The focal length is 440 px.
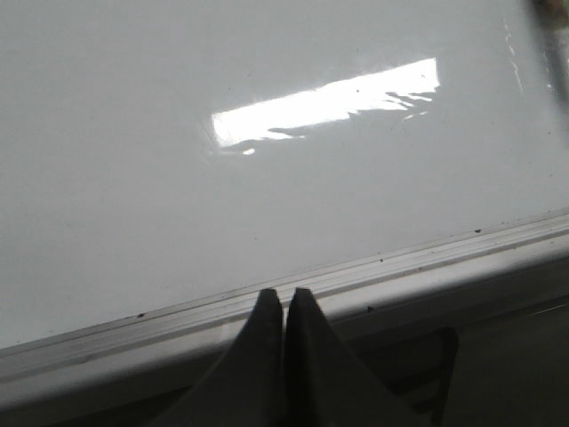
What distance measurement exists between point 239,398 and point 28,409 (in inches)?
3.94

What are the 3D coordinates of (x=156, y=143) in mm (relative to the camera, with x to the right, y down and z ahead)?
(-50, -20, 171)

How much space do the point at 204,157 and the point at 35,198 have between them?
0.202 feet

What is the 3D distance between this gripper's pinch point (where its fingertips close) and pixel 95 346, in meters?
0.07

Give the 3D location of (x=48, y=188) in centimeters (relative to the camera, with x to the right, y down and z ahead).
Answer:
(-8.6, -0.3, 16.1)

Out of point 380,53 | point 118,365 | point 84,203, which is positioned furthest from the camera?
point 380,53

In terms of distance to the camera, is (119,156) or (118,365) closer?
(118,365)

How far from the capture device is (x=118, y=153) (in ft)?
0.54

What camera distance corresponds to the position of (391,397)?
6.8cm

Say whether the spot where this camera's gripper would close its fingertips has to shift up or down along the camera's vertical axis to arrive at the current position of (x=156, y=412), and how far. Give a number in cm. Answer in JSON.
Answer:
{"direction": "down", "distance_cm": 3.9}

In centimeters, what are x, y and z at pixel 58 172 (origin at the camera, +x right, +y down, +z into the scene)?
(-8.3, -0.9, 16.2)

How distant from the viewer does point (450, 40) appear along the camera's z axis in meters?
0.20

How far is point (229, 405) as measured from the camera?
65 mm

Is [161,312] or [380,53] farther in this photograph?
[380,53]

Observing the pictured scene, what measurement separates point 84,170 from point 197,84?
2.17 inches

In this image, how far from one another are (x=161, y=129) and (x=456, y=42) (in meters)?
0.14

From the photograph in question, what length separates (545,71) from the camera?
208mm

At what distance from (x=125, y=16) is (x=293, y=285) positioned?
0.13 meters

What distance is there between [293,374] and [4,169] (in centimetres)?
12.8

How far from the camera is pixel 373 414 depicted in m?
0.06

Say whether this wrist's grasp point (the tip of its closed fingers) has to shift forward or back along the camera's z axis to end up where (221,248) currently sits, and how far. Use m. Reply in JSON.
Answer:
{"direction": "forward", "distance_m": 0.046}

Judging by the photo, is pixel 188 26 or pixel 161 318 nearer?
pixel 161 318

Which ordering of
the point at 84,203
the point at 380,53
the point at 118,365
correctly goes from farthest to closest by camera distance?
the point at 380,53, the point at 84,203, the point at 118,365

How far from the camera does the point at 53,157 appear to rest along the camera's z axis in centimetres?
16.3

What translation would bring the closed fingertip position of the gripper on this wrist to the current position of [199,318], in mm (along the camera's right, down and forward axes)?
(-28, 8, 29)

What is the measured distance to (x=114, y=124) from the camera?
0.546ft

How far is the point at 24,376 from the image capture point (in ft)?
0.44
